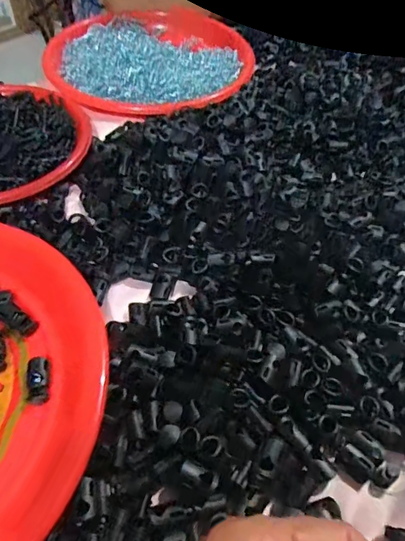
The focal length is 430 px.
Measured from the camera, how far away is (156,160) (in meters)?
0.34

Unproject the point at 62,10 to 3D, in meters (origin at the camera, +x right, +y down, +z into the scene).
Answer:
(-0.257, -0.477, 0.792)

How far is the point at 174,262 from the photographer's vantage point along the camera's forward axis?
30.4cm

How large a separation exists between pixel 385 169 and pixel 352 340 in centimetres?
17.8

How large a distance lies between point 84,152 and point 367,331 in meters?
0.27

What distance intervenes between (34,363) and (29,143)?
0.20m

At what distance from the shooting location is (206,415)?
9.54 inches

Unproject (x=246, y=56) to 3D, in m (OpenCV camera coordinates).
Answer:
(0.050, -0.241, 0.487)

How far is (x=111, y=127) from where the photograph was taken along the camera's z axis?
1.341ft

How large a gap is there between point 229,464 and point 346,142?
0.29m

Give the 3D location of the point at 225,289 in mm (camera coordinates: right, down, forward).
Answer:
(16, 13, 299)

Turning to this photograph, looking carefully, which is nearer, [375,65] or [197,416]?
[197,416]

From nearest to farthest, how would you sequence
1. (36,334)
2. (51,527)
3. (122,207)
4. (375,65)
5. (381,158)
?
(51,527), (36,334), (122,207), (381,158), (375,65)

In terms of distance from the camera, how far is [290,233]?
12.54 inches

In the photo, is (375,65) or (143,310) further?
(375,65)

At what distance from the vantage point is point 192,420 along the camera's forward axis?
0.24 m

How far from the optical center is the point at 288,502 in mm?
221

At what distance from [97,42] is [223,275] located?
341 mm

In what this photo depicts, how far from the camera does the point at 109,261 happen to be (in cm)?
30.6

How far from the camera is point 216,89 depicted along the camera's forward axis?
0.45m

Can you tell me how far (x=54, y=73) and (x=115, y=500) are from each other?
411mm

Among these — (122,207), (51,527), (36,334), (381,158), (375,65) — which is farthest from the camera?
(375,65)
